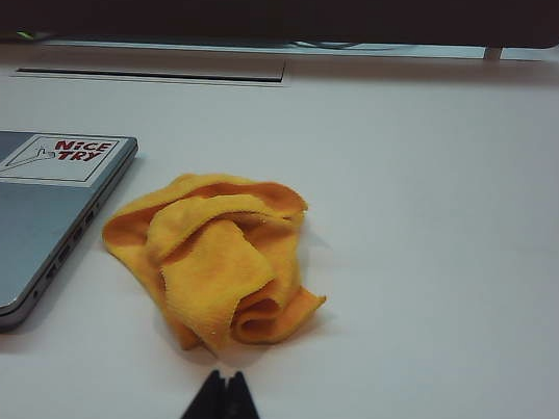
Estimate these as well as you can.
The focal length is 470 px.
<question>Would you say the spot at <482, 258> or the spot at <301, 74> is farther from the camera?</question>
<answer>spot at <301, 74></answer>
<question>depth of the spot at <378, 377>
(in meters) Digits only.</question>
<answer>0.250</answer>
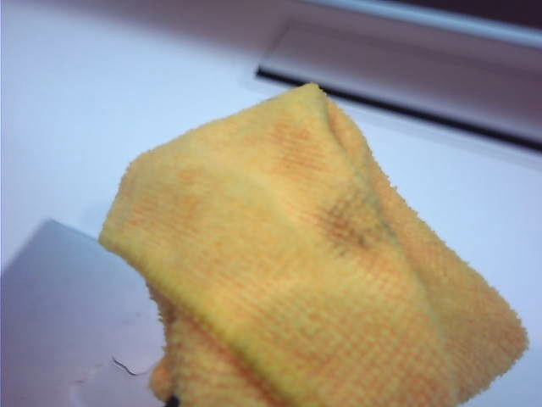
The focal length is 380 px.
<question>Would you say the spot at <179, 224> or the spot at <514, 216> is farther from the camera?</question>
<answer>spot at <514, 216></answer>
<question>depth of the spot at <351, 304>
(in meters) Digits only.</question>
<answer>0.071</answer>
